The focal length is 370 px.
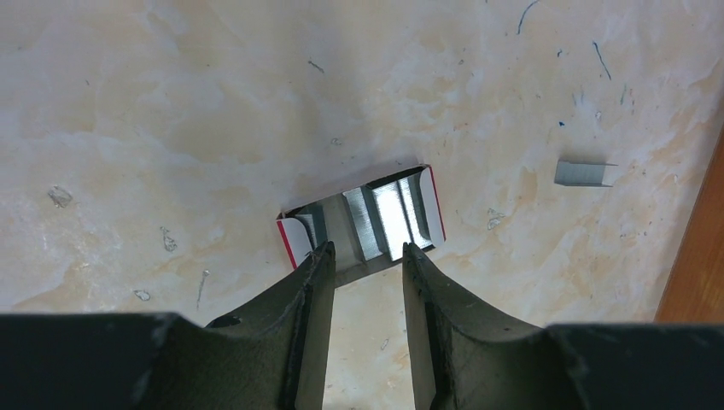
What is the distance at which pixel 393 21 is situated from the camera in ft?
0.503

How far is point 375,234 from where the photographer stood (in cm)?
17.1

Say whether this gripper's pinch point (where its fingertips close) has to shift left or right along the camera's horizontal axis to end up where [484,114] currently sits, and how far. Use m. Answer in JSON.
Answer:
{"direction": "right", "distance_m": 0.056}

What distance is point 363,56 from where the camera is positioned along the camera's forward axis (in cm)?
15.3

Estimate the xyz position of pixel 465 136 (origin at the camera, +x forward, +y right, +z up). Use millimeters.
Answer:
(178, 47, 33)

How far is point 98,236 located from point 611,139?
0.841 ft

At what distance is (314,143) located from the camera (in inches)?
6.13

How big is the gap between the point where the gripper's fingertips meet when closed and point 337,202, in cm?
2.9

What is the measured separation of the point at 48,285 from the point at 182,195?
0.193 ft

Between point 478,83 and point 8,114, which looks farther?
point 478,83

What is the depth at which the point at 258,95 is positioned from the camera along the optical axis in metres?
0.144

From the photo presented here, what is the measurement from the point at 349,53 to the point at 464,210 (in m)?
0.094

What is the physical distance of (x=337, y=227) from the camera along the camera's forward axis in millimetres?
167

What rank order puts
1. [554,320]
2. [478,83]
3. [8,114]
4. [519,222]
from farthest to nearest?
1. [554,320]
2. [519,222]
3. [478,83]
4. [8,114]

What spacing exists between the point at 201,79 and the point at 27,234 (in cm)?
8.3

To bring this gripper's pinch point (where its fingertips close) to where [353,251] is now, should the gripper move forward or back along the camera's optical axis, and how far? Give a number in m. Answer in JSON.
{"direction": "forward", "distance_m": 0.023}

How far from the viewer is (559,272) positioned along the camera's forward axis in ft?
0.729

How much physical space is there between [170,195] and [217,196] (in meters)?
0.017

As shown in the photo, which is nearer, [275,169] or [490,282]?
[275,169]

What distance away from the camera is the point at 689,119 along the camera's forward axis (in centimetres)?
22.5

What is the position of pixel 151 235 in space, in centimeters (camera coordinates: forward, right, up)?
(14.4, -8.5, -1.2)

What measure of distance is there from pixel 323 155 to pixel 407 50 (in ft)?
0.190

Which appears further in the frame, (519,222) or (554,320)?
(554,320)

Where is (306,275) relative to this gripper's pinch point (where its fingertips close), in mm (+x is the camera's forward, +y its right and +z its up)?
(-43, -18, -1)

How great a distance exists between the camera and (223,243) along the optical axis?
0.504 ft

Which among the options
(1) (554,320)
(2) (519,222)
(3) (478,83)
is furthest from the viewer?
(1) (554,320)

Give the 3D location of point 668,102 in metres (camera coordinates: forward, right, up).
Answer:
(0.216, 0.178, 0.061)
